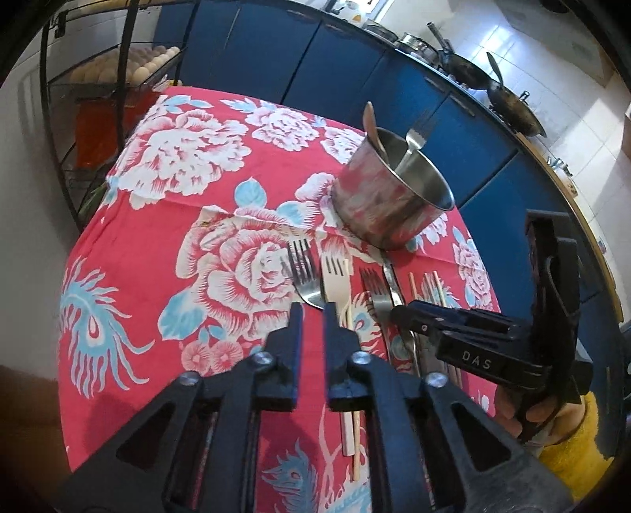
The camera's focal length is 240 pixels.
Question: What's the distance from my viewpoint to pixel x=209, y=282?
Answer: 0.16 metres

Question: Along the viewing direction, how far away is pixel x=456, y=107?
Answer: 0.66 metres

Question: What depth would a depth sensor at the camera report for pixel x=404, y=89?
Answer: 0.89 metres

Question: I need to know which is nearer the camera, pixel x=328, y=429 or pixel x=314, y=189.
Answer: pixel x=328, y=429

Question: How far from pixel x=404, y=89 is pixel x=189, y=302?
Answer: 1.20 metres

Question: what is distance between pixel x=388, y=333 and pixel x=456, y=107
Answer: 0.89 metres

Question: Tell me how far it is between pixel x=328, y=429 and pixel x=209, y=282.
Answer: 0.13 metres

